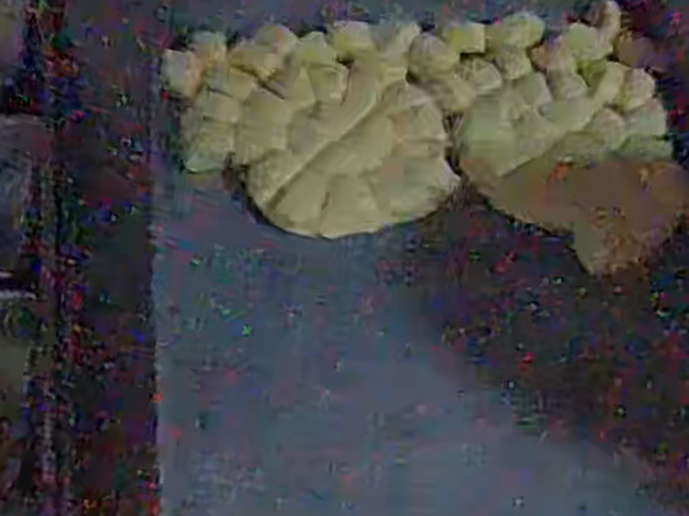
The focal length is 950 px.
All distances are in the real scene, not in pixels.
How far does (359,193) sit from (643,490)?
0.271m

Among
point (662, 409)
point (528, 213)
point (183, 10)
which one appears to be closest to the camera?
point (662, 409)

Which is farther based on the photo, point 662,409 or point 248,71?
point 248,71

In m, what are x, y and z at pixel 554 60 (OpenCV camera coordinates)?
(0.162, -0.152, 0.731)

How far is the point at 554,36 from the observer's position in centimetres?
74.1

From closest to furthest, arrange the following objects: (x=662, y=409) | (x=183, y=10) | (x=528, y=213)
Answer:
1. (x=662, y=409)
2. (x=528, y=213)
3. (x=183, y=10)

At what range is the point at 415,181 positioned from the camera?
0.676 meters

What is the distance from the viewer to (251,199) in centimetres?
65.3

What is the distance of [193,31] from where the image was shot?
73.1 centimetres

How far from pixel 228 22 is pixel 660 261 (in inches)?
14.55

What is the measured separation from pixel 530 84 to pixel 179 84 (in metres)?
0.263

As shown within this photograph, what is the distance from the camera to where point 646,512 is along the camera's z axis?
53.1 centimetres

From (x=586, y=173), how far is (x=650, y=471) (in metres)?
0.225

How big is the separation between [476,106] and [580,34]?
112 mm

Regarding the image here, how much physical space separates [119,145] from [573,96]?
1.095ft

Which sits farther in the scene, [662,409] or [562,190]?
[562,190]

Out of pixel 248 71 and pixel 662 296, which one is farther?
pixel 248 71

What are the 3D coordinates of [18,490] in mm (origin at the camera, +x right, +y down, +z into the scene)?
(-174, 124, 505)

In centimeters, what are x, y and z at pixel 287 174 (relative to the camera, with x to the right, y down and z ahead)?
(-4.0, -5.9, 66.8)

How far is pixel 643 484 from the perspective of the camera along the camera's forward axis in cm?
54.0

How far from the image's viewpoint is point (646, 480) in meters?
0.540

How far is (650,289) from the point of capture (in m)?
0.601

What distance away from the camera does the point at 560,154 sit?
68.7 cm
